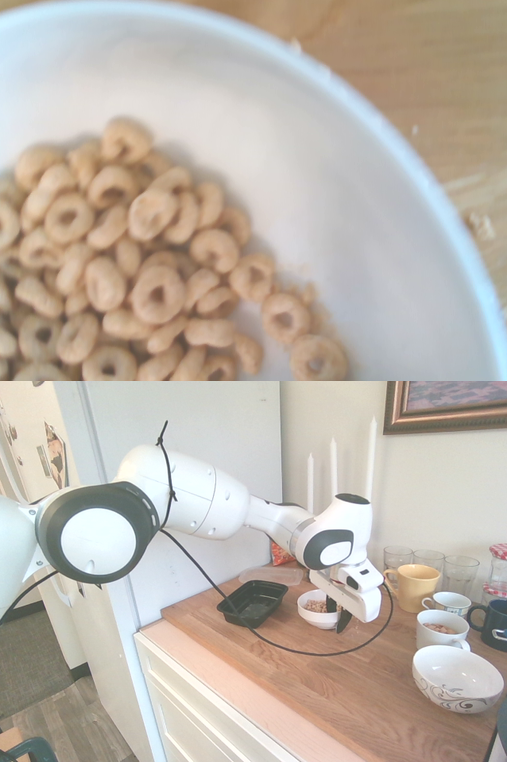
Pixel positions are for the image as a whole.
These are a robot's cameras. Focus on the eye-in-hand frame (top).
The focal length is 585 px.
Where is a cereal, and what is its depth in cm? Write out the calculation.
Location: (125, 256)
Edges: (128, 239), (128, 276)
Size in pixels = 276 - 239 = 37 px
True size ≈ 1.0 cm
Depth = focal length · true size / size in pixels = 585 · 1.0 / 37 = 15.8 cm
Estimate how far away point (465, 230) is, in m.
0.16
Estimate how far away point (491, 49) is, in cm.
16.1
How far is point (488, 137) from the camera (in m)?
0.16
